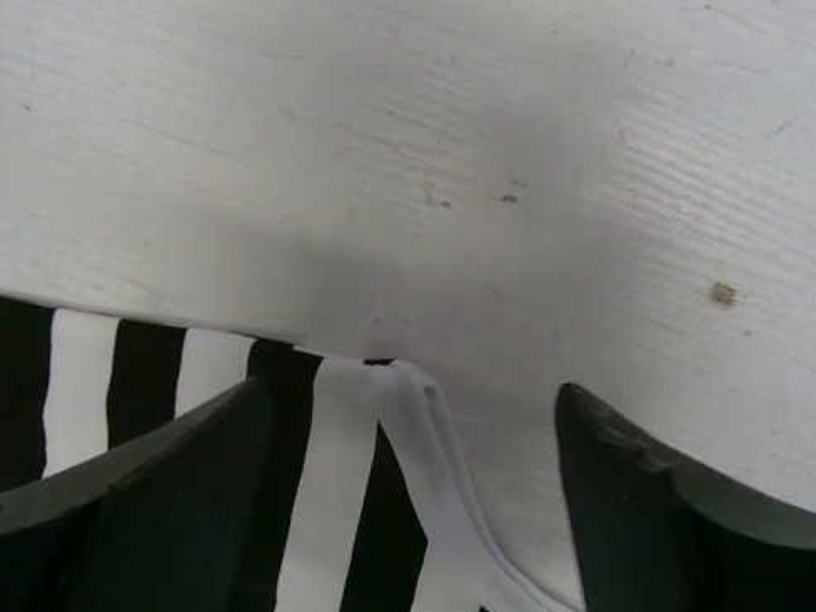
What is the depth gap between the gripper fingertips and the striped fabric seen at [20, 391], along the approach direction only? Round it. Around 0.02 m forward.
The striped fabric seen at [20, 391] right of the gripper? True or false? false
